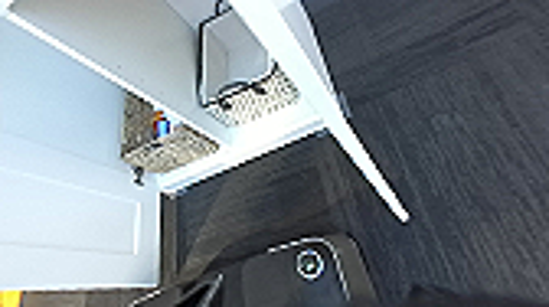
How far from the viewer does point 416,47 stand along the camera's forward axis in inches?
37.43

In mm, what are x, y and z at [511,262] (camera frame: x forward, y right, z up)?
(646, 559, -244)

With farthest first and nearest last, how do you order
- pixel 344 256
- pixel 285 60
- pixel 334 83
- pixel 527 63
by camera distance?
1. pixel 334 83
2. pixel 527 63
3. pixel 344 256
4. pixel 285 60

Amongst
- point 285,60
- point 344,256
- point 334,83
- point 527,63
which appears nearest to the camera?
point 285,60

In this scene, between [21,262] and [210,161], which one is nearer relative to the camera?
[21,262]

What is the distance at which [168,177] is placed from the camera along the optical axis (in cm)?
117.2

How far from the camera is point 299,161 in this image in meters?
1.001

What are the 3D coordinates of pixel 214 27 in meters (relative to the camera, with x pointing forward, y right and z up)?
(1.180, -0.218, 0.532)

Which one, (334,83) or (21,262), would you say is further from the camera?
(334,83)

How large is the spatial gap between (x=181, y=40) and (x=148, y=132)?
360 millimetres

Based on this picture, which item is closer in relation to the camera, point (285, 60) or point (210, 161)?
point (285, 60)

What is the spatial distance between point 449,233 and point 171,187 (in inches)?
38.81

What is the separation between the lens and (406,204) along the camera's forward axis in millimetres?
793

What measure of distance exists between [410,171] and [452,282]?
296 millimetres

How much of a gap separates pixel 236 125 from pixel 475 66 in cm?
78.1

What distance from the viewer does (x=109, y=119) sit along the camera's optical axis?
1.105 metres

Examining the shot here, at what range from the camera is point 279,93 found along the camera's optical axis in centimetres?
92.0

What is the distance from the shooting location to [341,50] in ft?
3.566

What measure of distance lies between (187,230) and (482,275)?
0.936 metres

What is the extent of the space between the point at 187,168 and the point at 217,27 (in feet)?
1.946

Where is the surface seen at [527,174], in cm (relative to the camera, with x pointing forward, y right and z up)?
(69.1, 63.7, -4.6)

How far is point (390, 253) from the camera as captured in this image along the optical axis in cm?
76.8

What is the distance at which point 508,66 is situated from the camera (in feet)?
2.619
